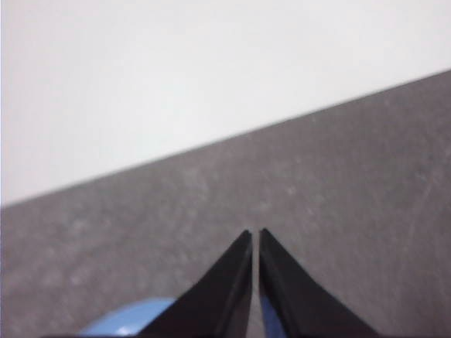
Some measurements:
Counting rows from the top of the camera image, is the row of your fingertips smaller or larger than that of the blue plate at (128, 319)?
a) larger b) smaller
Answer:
b
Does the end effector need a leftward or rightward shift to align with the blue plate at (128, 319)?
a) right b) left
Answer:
b
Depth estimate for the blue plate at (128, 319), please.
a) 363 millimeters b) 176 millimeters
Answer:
a
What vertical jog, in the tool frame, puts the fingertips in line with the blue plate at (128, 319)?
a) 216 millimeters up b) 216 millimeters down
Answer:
b
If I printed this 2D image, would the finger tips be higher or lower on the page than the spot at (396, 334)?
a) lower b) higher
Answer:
b
